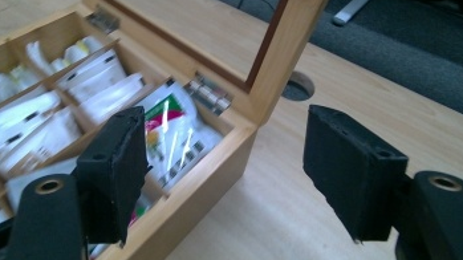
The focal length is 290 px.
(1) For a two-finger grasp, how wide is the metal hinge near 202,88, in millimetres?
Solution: 18 mm.
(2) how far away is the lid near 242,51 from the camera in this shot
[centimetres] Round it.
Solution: 37 cm.
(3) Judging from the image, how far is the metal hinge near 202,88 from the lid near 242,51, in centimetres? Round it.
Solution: 16 cm.
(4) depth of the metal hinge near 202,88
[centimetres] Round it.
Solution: 23 cm.
